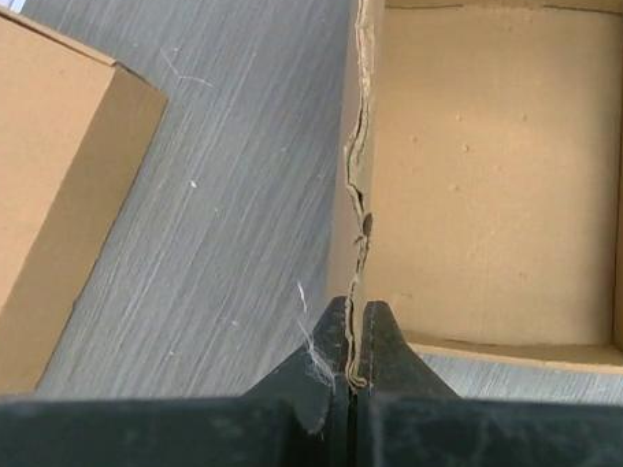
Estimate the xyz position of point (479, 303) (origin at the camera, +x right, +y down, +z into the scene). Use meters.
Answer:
(0.116, 0.048, 0.359)

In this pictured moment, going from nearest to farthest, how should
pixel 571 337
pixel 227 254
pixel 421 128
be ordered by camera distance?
pixel 571 337 → pixel 421 128 → pixel 227 254

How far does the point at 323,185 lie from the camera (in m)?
0.405

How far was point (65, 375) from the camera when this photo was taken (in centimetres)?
43.7

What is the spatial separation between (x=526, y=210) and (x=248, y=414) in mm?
358

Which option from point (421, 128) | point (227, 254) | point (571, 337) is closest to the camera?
point (571, 337)

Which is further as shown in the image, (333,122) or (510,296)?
(333,122)

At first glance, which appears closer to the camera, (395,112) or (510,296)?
(510,296)

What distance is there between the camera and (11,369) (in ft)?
1.347

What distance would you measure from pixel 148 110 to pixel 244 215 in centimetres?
10.9

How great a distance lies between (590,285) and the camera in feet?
1.131

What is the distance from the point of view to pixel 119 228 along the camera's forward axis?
438mm

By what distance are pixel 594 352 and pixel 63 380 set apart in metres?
0.394

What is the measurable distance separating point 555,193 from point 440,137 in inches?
3.51

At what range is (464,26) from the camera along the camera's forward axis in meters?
0.387

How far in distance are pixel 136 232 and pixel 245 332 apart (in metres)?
0.119

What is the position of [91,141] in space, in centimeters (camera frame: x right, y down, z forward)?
(-15.3, -6.4, 38.8)

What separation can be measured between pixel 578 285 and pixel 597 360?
57 millimetres

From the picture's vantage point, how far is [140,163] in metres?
0.437

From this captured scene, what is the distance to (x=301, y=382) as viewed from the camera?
0.088 metres

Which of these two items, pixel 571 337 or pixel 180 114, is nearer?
pixel 571 337

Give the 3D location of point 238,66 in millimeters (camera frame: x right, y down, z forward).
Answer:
(-56, -131, 429)

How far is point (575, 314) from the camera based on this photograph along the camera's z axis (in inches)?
13.56
